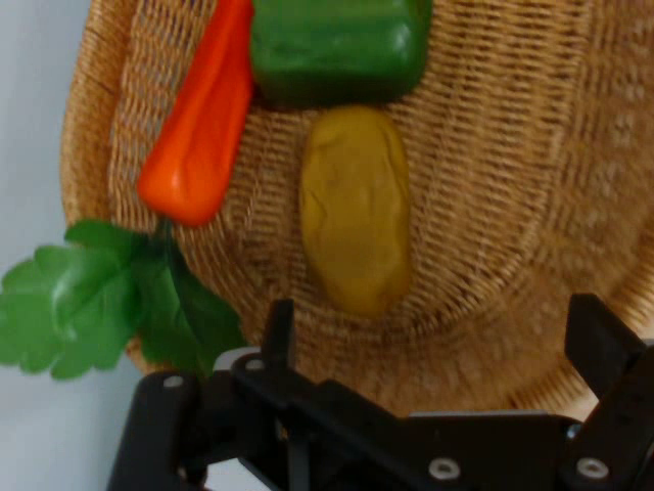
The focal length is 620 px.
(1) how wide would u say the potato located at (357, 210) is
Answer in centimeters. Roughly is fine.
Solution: 5 cm
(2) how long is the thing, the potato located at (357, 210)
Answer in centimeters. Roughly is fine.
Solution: 9 cm
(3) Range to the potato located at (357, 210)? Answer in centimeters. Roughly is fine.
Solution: 26 cm
